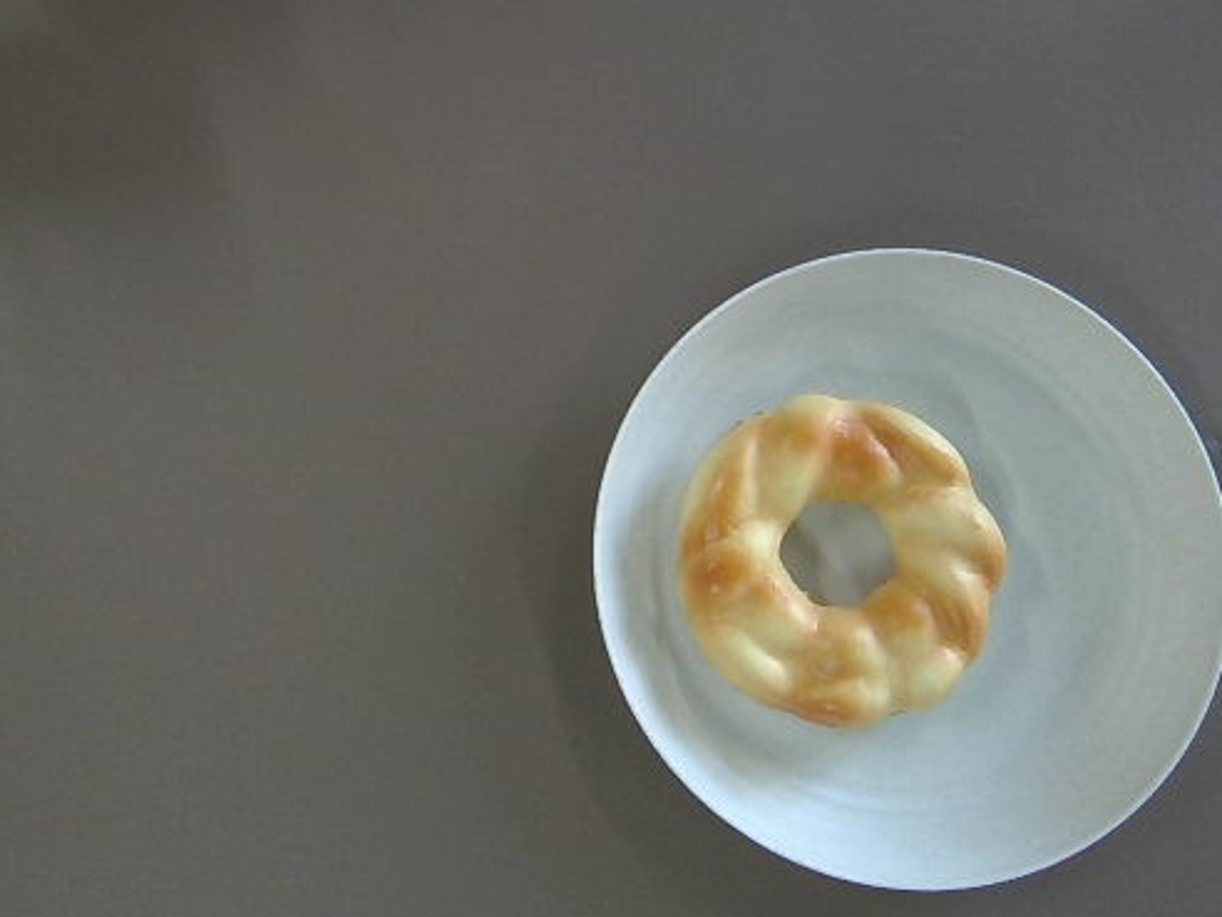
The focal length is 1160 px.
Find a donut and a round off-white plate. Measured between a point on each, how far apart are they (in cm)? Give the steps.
Donut: at (843, 667), depth ≈ 35.4 cm
Round off-white plate: at (1081, 704), depth ≈ 36.4 cm
Offset across the image ≈ 7.9 cm
Depth offset = 36.4 − 35.4 = 1.0 cm
Total distance = √(offset across the image² + depth offset²) = √(7.9² + 1.0²) = 8.0 cm
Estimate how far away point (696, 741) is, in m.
0.366
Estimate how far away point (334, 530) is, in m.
0.398
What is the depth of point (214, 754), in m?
0.387
